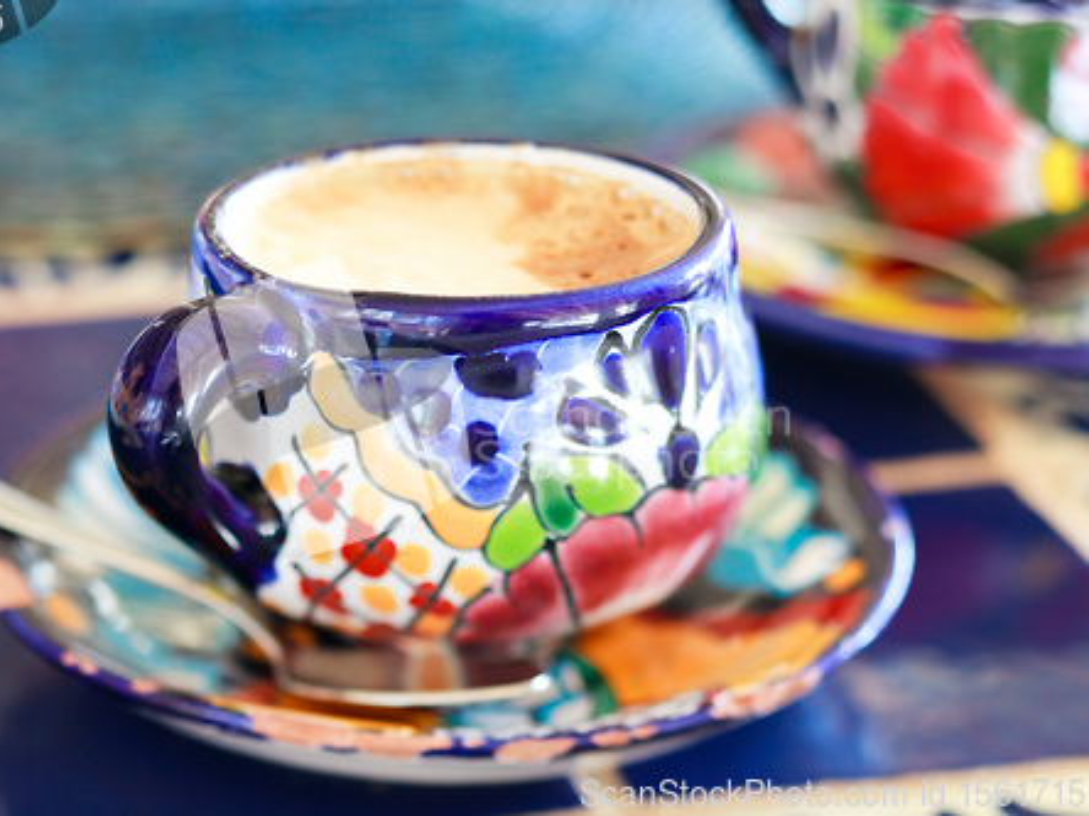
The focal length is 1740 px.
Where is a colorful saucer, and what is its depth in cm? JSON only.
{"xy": [597, 694], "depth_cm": 29.5}
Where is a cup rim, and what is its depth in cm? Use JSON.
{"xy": [555, 300], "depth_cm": 26.6}
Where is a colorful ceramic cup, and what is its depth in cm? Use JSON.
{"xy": [450, 432], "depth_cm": 27.1}
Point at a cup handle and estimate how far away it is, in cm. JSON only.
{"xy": [182, 408], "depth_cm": 26.5}
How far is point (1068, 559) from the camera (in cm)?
34.3
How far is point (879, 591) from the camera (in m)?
0.300
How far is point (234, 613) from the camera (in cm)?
31.4
